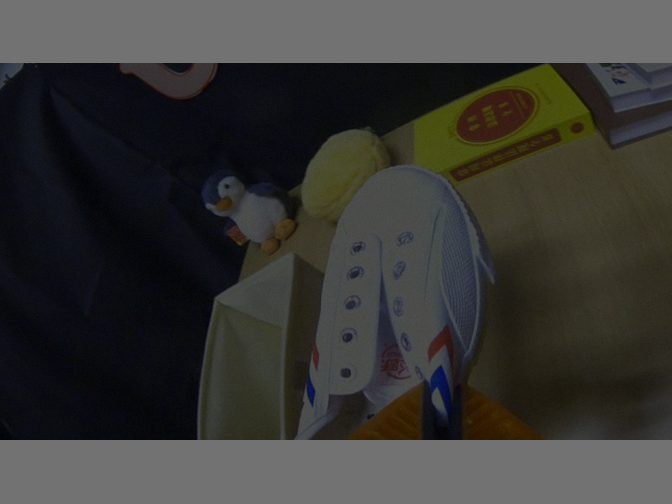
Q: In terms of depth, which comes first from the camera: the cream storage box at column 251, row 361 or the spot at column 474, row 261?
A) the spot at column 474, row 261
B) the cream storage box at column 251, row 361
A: A) the spot at column 474, row 261
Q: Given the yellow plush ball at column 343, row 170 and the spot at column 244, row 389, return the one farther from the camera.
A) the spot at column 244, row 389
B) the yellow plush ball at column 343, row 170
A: B) the yellow plush ball at column 343, row 170
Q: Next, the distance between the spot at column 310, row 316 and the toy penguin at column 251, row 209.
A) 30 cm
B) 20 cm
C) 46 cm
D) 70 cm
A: C) 46 cm
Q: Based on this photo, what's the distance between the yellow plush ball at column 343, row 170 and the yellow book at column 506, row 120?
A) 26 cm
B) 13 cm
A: A) 26 cm
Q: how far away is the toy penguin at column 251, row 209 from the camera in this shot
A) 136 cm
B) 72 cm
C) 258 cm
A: B) 72 cm
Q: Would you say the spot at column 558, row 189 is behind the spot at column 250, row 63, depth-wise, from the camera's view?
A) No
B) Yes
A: A) No
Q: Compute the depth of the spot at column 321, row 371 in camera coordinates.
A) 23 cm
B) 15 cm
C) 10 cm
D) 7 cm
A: B) 15 cm
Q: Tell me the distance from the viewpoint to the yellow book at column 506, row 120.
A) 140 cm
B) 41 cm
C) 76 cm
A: B) 41 cm
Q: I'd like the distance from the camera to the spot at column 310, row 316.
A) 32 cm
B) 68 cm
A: A) 32 cm
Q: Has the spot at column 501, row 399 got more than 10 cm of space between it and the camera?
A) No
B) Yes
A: B) Yes
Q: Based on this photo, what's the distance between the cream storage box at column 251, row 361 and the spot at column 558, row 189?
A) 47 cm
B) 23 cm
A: A) 47 cm
